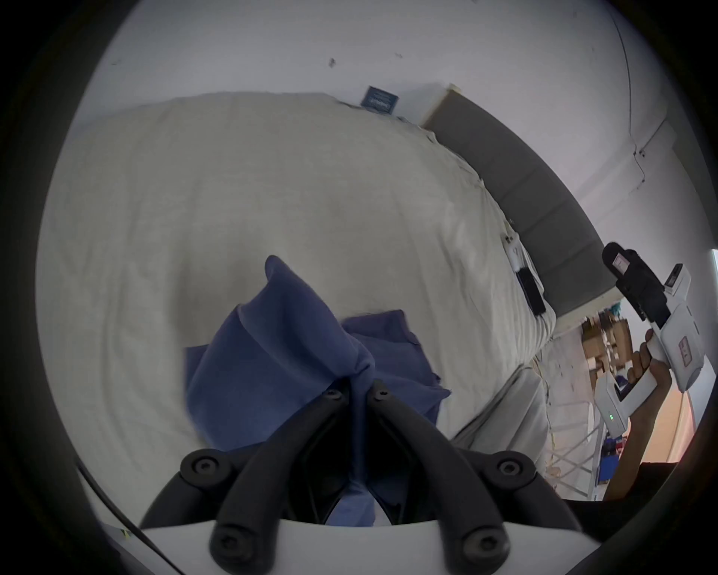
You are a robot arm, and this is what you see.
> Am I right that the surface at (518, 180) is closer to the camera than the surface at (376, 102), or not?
yes
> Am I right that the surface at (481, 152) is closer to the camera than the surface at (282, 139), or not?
no
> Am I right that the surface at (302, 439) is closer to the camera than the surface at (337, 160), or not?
yes
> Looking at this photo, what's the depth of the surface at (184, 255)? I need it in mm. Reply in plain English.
It's roughly 204 mm from the lens.
